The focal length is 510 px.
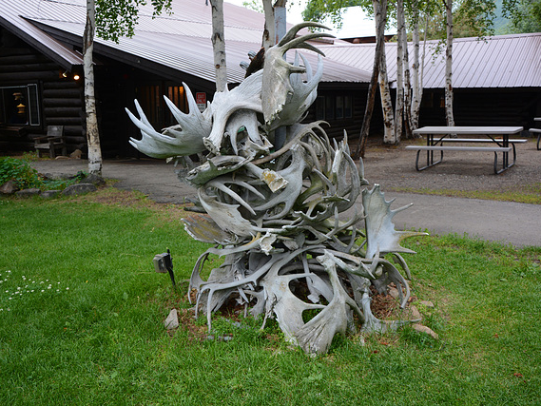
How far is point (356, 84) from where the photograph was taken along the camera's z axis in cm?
2016

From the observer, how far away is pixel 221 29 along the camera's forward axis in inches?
363

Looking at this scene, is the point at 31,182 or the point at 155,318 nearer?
the point at 155,318

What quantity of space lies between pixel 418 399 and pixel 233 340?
1.37m

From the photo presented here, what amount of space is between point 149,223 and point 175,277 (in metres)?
2.66

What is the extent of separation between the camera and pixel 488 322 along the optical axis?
13.3 feet

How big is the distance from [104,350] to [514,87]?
21.3m

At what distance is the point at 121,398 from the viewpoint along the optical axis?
10.3 ft

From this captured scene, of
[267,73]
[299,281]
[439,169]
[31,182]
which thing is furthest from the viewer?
[439,169]

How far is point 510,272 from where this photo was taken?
517 centimetres

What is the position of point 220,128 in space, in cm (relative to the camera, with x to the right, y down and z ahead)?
(-38, -56, 382)

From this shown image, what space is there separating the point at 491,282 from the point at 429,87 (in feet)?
63.1

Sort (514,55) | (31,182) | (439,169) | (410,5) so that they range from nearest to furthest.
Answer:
(31,182)
(439,169)
(410,5)
(514,55)

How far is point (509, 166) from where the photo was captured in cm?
1301

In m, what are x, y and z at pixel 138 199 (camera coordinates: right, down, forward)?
(-2.49, -0.07, 9.50)

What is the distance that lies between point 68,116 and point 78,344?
1391 centimetres

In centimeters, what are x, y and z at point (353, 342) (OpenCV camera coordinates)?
(60, 101, 368)

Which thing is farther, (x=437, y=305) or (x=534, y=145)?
(x=534, y=145)

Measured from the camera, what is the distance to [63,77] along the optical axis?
1564 centimetres

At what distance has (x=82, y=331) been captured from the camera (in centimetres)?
404

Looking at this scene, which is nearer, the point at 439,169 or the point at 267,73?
the point at 267,73

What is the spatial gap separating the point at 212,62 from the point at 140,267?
9397 mm

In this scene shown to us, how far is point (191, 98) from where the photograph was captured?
373 centimetres
